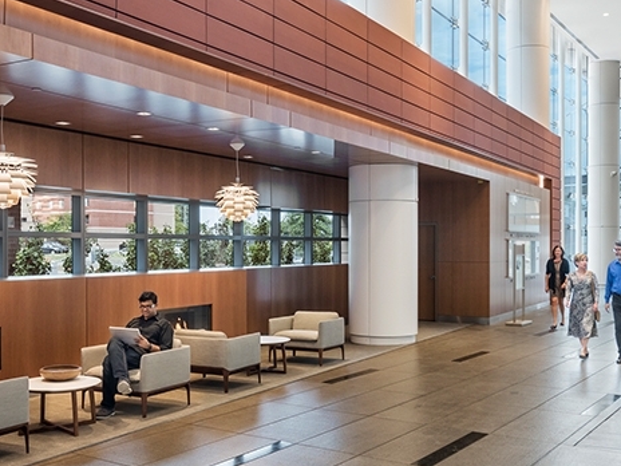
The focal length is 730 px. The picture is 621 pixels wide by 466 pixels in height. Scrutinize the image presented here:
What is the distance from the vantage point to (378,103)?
35.7ft

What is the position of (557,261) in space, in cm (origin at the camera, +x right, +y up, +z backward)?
(511, -59, -1505)

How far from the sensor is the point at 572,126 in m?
26.7

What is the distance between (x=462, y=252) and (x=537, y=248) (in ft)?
13.5

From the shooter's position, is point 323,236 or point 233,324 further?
point 323,236

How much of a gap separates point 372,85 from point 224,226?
3.46m

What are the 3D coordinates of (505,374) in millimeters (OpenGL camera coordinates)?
(2559, -1854, -9613)

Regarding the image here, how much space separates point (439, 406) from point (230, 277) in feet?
16.6

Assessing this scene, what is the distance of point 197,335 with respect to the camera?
882cm

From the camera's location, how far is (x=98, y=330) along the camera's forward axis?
31.0 feet

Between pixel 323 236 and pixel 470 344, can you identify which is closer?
pixel 470 344

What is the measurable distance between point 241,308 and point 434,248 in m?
5.56

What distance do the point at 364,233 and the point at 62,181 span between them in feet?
16.5

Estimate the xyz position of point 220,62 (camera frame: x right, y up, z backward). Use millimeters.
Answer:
(-979, 1850, -7870)

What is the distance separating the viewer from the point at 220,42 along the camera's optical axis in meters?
7.79

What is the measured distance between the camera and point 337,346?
10490 millimetres

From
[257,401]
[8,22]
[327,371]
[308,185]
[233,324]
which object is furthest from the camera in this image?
[308,185]

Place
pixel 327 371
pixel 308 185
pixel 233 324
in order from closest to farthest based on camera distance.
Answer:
pixel 327 371, pixel 233 324, pixel 308 185

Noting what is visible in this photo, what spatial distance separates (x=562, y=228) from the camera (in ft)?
78.5

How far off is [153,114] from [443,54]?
398 inches

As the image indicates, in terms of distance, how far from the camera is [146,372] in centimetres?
722

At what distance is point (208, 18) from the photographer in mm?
7625

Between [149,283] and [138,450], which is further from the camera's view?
[149,283]
